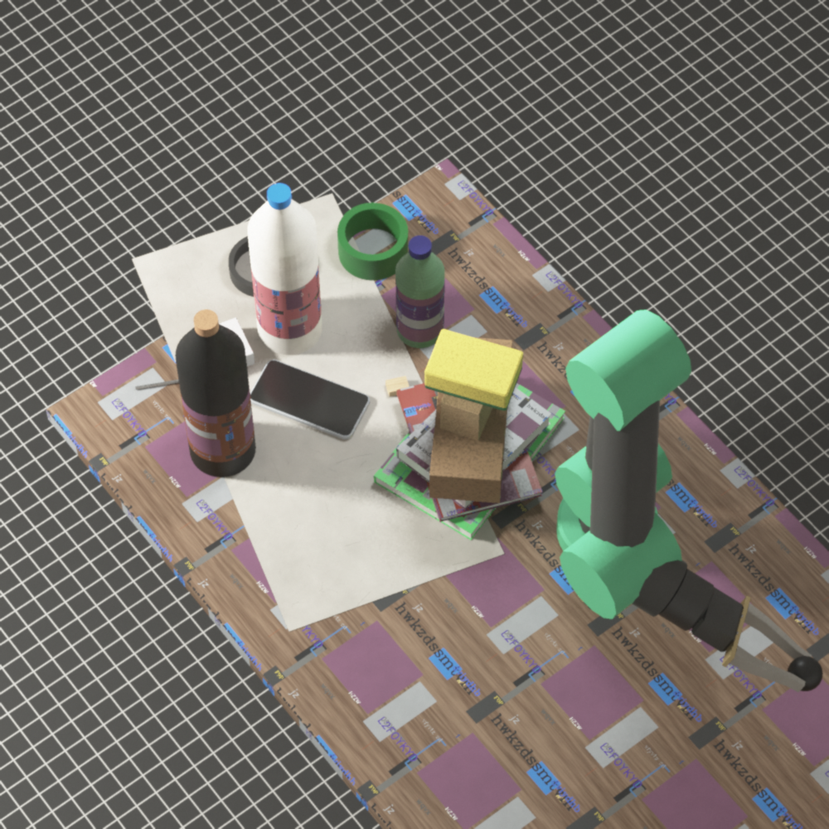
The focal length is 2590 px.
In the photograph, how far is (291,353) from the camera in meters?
3.504

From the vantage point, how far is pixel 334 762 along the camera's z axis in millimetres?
3201

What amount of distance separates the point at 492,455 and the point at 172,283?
56.4 centimetres

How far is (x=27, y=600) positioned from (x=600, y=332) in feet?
3.750

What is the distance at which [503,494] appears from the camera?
3.361 metres

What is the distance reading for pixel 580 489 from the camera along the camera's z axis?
3207mm

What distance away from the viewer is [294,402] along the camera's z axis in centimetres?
345.9

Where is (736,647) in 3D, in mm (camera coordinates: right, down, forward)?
(383, 277, 3081)

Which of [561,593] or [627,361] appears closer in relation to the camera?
[627,361]

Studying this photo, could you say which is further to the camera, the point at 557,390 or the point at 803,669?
the point at 557,390

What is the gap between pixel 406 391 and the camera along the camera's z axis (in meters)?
3.443

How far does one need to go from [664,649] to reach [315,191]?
1533 mm

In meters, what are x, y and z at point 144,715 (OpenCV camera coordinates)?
(-0.420, 0.469, 4.037)

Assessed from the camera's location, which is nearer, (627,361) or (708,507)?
(627,361)

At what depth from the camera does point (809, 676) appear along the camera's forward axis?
10.189 feet

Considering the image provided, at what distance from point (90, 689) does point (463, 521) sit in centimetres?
95.6

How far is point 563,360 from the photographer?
3502mm
